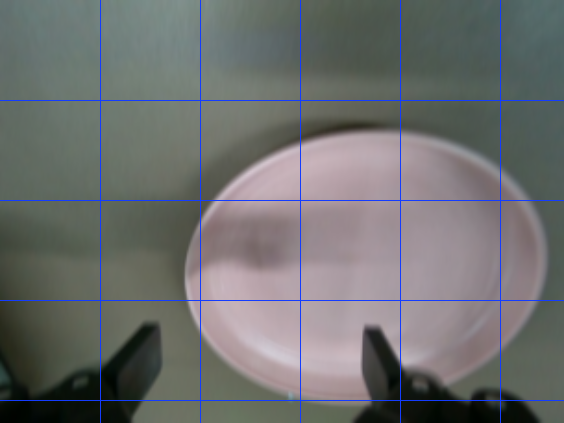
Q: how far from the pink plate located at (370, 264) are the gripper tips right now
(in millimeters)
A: 85 millimeters
